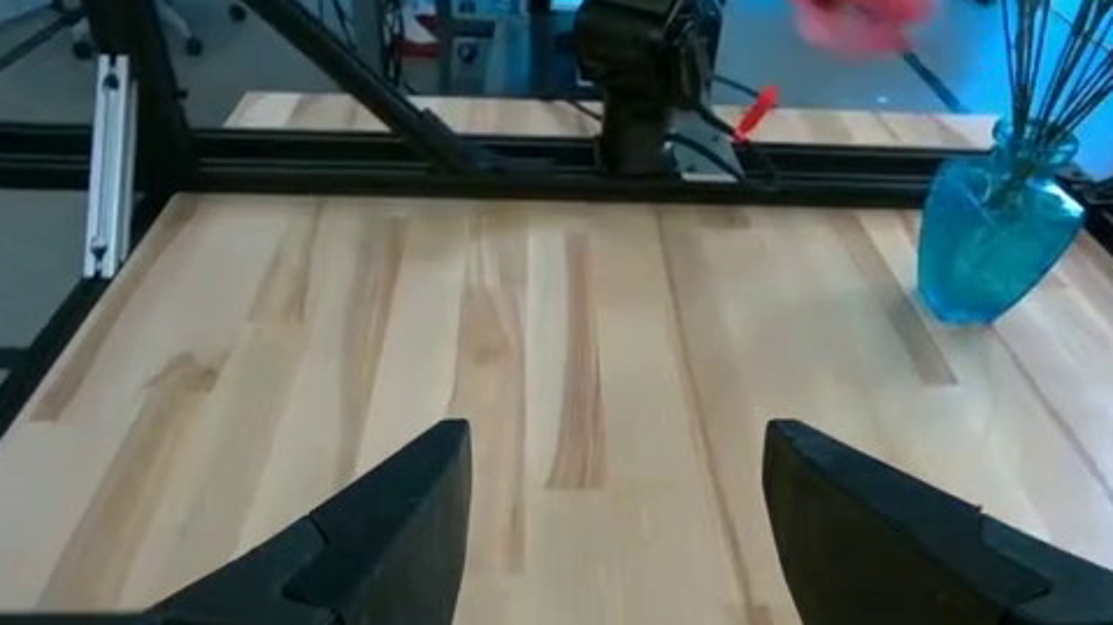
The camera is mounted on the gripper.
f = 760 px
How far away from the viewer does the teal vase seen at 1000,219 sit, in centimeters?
Estimated at 44.8 cm.
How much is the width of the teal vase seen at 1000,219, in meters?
Somewhere near 0.088 m.
